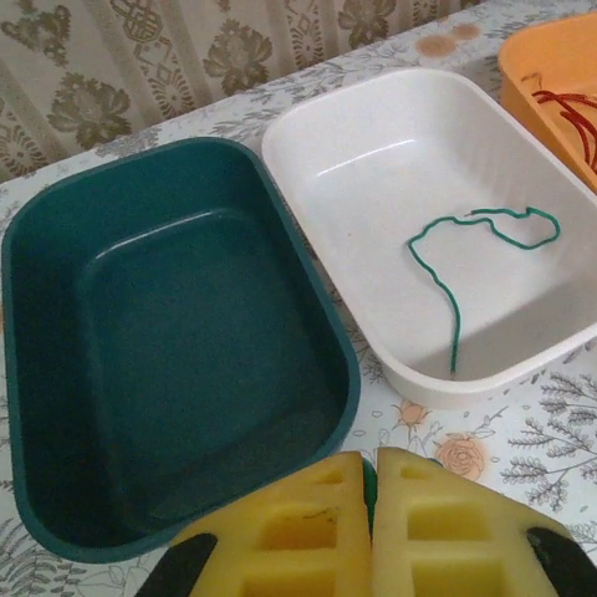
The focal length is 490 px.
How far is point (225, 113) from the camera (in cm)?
44.7
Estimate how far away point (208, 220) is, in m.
0.369
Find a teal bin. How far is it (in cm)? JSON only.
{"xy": [195, 361], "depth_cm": 31.1}
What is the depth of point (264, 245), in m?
0.353
